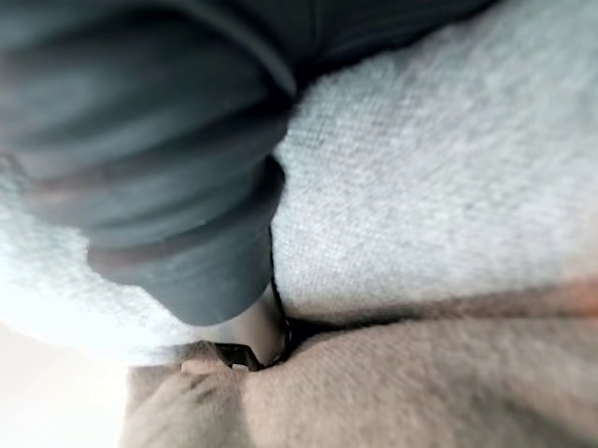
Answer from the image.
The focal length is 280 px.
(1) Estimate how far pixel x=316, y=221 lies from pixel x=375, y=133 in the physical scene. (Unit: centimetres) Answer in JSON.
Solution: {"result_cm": 2.1}
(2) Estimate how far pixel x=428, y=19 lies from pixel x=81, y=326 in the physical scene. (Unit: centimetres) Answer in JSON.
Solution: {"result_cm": 9.4}
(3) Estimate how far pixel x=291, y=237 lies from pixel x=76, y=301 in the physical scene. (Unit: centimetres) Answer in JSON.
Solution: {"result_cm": 4.9}
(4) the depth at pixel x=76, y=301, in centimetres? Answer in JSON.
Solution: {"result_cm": 6.1}
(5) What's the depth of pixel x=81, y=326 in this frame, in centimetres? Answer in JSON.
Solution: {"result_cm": 6.5}
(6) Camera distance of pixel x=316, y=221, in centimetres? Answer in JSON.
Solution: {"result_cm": 6.1}
